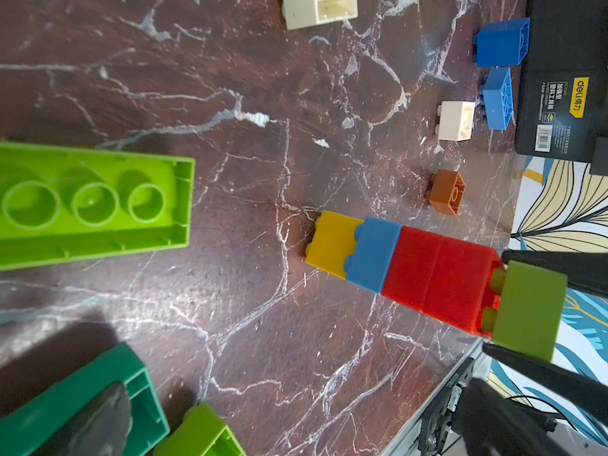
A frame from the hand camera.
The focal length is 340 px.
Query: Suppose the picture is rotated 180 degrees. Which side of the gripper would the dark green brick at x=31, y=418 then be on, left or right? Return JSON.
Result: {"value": "right"}
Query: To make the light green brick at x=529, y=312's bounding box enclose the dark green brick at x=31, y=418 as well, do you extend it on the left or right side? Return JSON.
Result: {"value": "left"}
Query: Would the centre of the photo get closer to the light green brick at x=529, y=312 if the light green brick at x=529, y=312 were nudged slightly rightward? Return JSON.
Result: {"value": "no"}
